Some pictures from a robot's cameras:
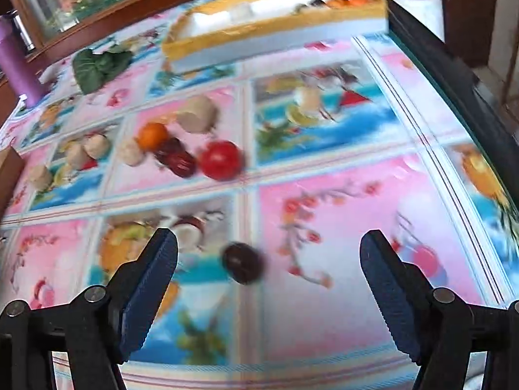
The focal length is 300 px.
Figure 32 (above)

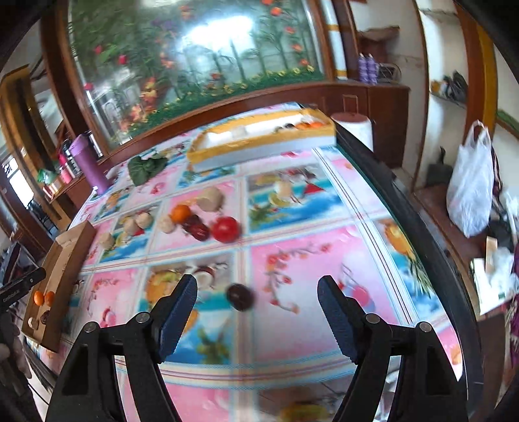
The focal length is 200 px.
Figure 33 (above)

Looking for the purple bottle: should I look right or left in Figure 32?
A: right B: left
B
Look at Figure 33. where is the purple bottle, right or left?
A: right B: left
B
